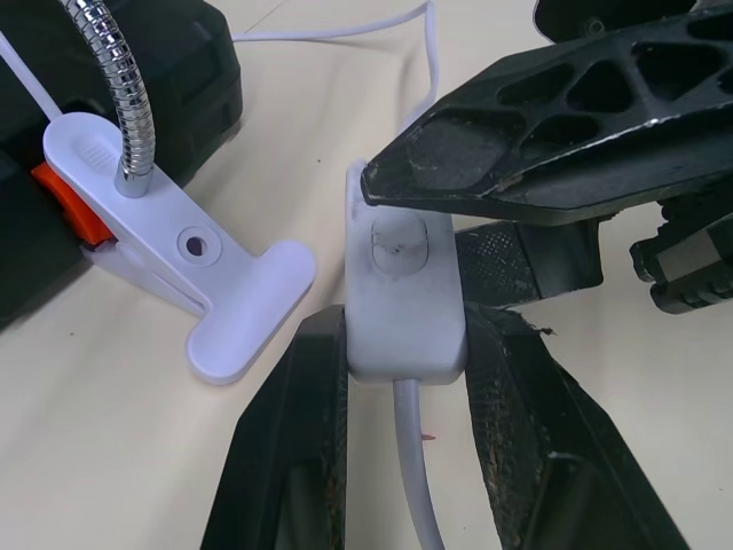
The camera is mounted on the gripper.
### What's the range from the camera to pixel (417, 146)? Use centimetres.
Depth: 7.5 cm.

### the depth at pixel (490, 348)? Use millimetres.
Maybe 80 mm.

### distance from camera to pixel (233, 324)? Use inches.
The depth is 6.8 in.

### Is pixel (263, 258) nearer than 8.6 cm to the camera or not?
no

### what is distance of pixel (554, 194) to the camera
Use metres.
I'd estimate 0.067 m.

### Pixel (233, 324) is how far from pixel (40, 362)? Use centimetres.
8.0 cm

